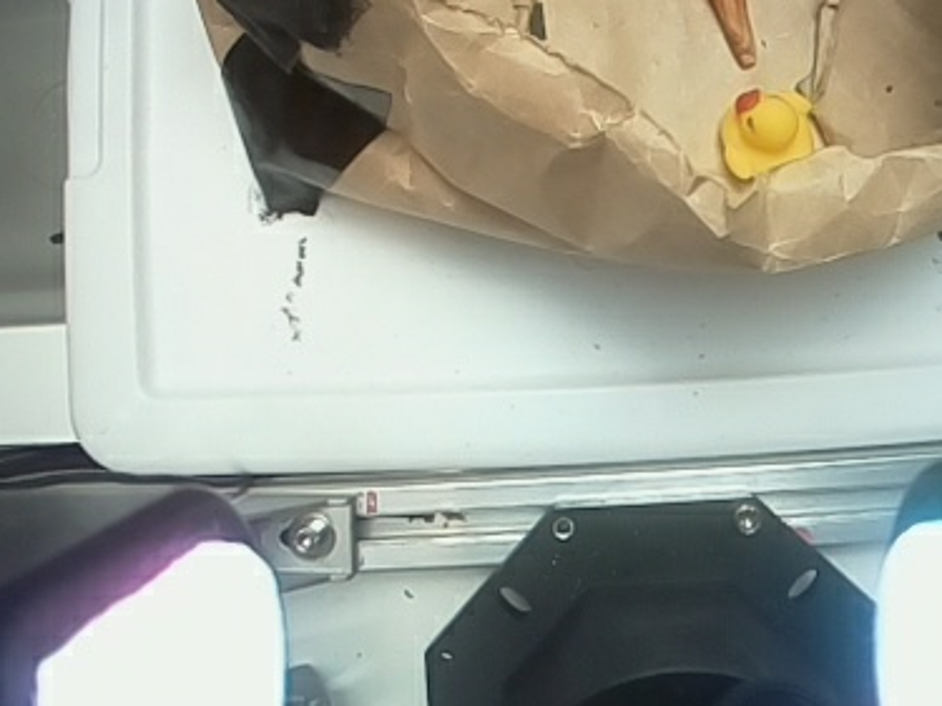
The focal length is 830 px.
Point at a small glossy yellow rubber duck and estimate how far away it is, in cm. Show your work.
Location: (772, 131)
Opposite edges: (723, 145), (809, 110)
Size in the image = sqrt((809 - 723)^2 + (145 - 110)^2) = 93 px
True size: about 3.3 cm
Depth = focal length * true size / size in the image = 830 * 3.3 / 93 = 29.5 cm
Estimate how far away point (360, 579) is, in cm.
29.1
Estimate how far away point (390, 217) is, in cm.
30.2
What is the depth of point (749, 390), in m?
0.292
